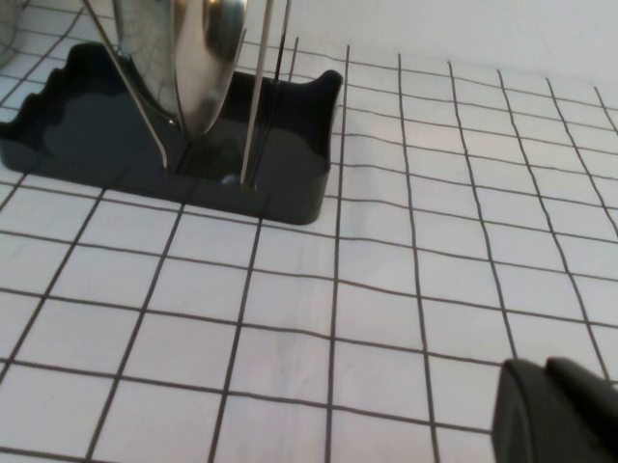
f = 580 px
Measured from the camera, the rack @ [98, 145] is fifteen inches away.
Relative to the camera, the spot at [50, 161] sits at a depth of fourteen inches.
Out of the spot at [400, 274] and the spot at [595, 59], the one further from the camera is the spot at [595, 59].
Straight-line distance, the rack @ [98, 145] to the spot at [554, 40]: sixteen inches.
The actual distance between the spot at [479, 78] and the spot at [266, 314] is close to fourteen inches.
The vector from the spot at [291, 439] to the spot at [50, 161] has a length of nine inches.
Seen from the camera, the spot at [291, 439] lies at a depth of ten inches.
